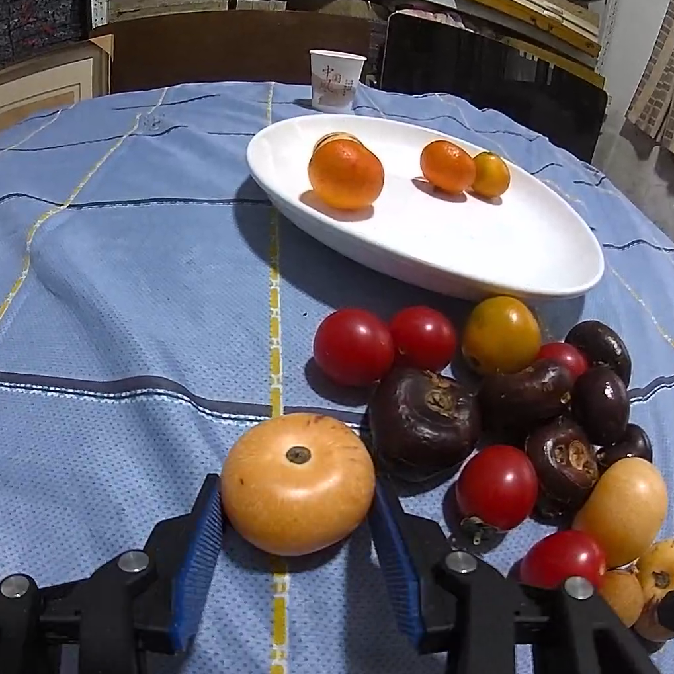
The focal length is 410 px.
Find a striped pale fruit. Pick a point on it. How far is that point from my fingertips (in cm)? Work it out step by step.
Where the fingertips would meet: pixel (294, 491), depth: about 13.1 cm
Striped pale fruit: pixel (295, 475), depth: about 10.4 cm
Forward = object depth - fingertip depth = 10.4 - 13.1 = -2.7 cm
Right of the fingertips: about 0.0 cm
Down from the fingertips: about -1.1 cm
Total distance = sqrt(forward^2 + right^2 + down^2) = sqrt((-2.7)^2 + 0.0^2 + (-1.1)^2) = 2.9 cm
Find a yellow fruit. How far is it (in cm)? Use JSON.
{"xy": [501, 333], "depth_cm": 15.5}
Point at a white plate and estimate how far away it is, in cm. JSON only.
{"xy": [527, 243], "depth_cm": 25.5}
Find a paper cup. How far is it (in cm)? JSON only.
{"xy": [336, 73], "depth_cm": 39.3}
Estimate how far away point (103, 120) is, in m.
0.391
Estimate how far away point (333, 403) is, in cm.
16.0
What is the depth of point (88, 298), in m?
0.181
